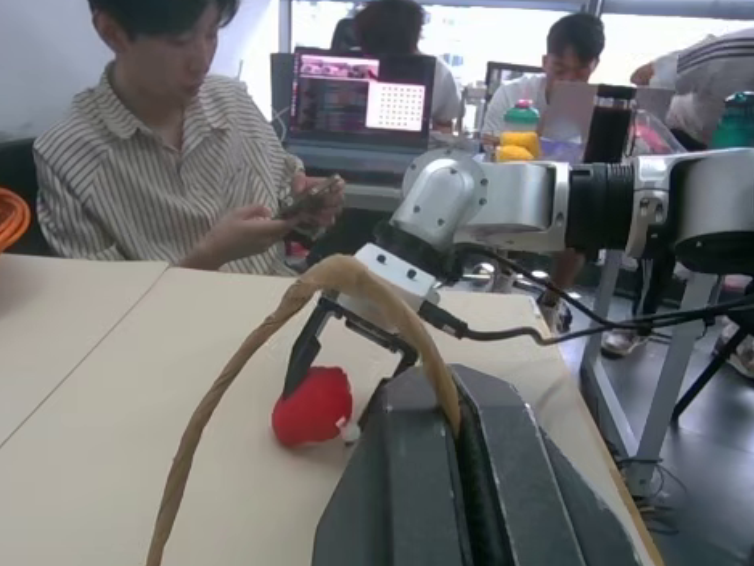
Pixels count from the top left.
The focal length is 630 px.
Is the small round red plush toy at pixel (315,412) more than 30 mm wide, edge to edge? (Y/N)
Y
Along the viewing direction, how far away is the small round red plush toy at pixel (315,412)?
~43.0 cm
